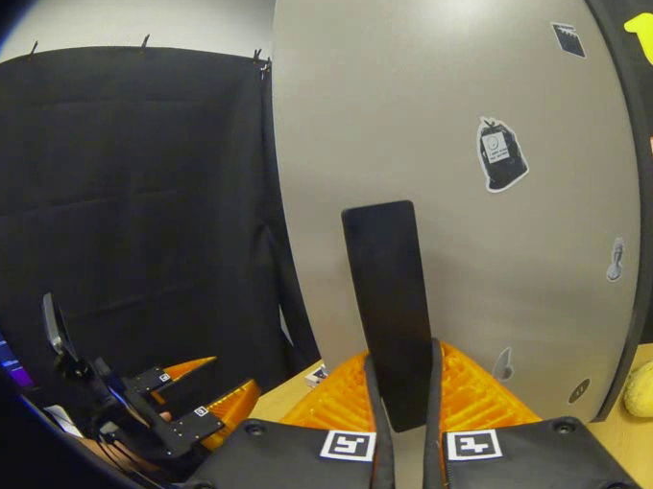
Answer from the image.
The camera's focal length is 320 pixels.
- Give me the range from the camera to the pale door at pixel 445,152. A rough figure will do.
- The camera is 16 cm from the pale door at pixel 445,152.
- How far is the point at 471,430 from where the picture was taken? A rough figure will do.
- The camera is 8 cm from the point at 471,430.
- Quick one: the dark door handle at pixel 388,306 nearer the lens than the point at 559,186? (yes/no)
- Yes
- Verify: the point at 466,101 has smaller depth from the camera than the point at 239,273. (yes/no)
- Yes
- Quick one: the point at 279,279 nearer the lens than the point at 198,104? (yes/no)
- No
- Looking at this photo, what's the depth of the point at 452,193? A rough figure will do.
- I'd say 16 cm.
